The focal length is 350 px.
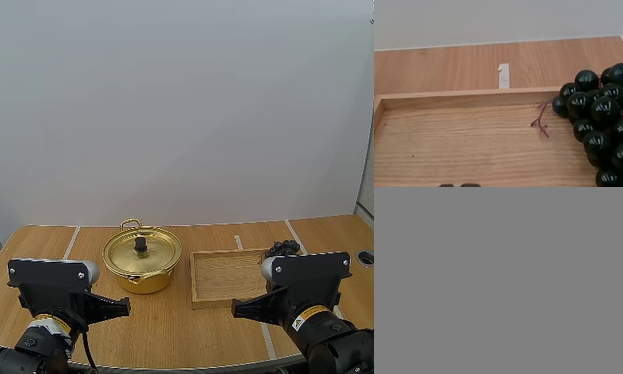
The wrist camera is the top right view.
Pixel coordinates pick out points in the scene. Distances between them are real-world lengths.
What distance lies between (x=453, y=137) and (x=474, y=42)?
204mm

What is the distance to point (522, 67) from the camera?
42.8 centimetres

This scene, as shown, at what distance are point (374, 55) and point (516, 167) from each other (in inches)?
11.73

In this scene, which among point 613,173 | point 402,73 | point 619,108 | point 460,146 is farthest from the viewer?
point 402,73

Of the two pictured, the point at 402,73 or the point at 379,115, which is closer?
the point at 379,115

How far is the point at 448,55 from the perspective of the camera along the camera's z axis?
46.7cm

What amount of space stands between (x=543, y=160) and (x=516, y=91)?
0.085 meters

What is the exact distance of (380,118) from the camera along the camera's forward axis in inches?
13.57

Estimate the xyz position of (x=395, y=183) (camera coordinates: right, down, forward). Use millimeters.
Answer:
(-83, 72, 277)

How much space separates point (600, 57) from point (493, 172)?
230 millimetres

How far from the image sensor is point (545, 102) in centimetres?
34.5

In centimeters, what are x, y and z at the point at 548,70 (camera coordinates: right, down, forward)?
(6.0, -2.7, 41.7)

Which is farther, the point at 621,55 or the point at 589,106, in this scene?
the point at 621,55

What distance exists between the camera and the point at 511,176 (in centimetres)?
27.4

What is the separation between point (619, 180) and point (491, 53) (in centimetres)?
27.4

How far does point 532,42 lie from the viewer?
18.93 inches

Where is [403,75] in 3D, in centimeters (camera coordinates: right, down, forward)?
(-11.8, -2.1, 43.4)

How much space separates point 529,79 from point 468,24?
5.08 inches

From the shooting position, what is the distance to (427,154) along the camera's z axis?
302 millimetres

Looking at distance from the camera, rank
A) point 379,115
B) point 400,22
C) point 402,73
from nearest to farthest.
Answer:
point 379,115
point 402,73
point 400,22

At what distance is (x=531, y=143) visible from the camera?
0.302m

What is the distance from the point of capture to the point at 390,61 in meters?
0.466

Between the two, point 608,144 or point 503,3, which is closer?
point 608,144
